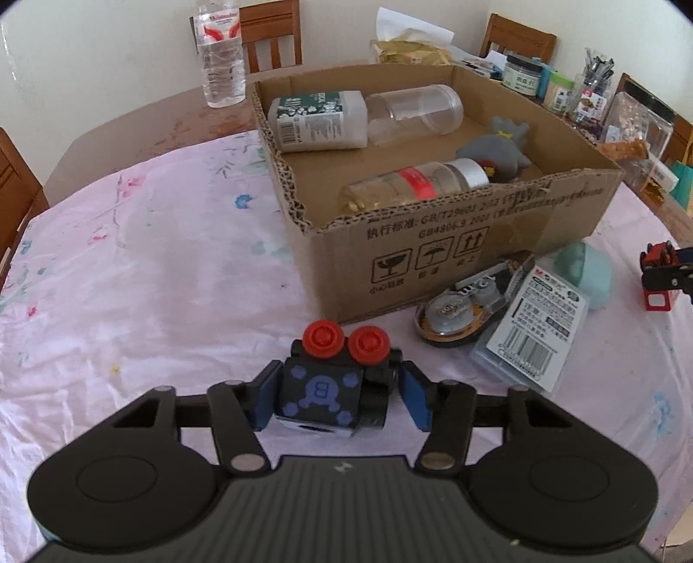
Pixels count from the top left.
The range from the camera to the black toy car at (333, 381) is 5.0 in.
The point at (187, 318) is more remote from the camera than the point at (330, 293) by 1.1 in.
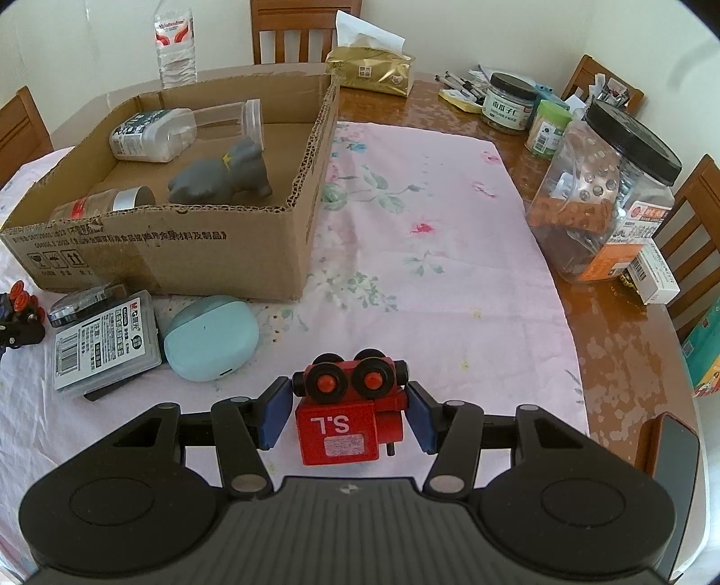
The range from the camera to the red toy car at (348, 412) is 4.9 in.
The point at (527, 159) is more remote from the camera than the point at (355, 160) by 1.8 in.
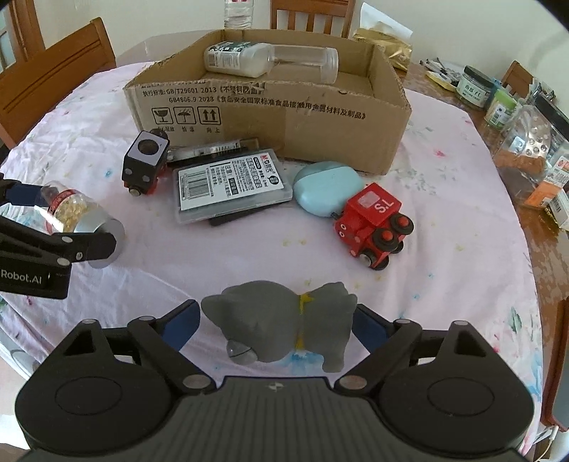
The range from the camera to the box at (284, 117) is 7.6 in.
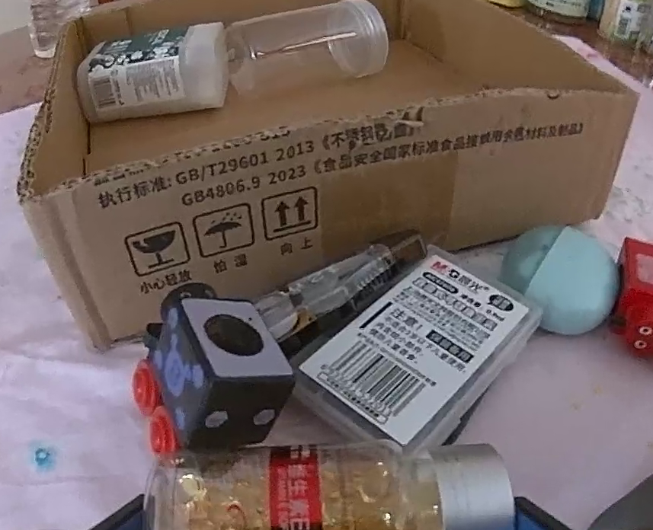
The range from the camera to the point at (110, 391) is 7.7 in.
